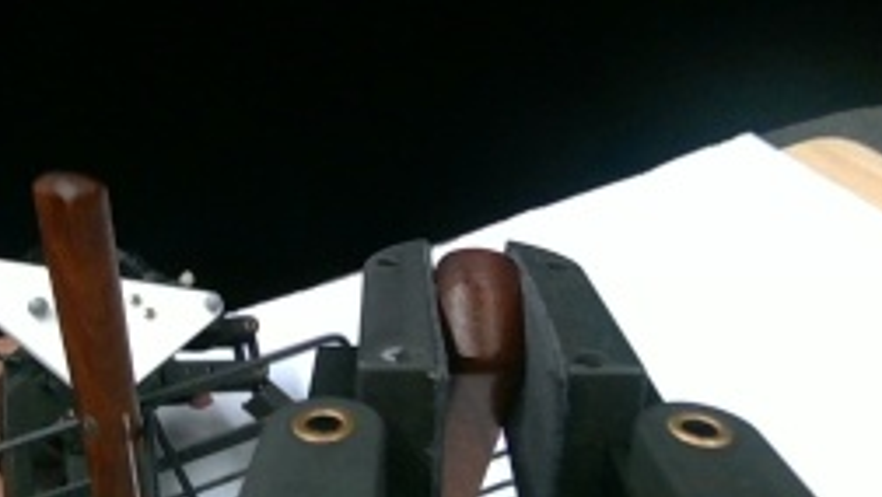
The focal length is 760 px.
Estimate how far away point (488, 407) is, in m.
0.10
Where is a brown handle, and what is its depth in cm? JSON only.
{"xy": [68, 197], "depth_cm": 15.8}
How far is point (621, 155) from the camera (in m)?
1.14
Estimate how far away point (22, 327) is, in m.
0.25
